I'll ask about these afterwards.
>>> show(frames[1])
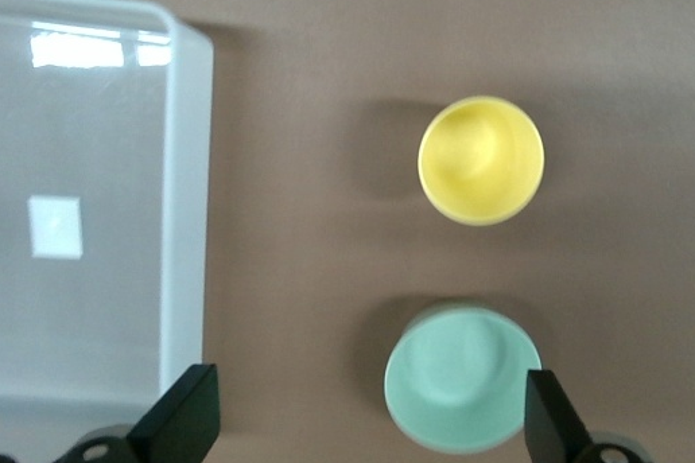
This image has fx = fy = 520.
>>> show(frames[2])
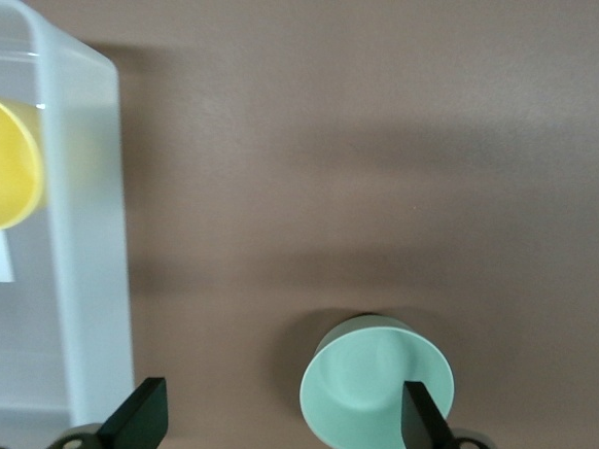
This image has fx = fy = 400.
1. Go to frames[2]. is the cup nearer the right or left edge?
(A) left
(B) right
A
